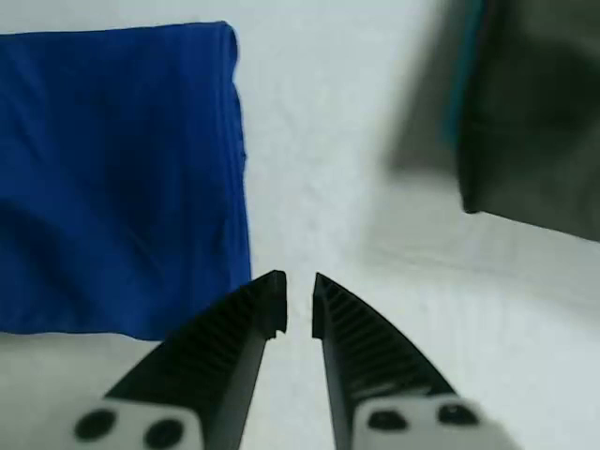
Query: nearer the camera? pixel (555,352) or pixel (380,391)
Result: Looks like pixel (380,391).
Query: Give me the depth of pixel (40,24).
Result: Close to 8.7 inches.
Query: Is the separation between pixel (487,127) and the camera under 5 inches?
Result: no
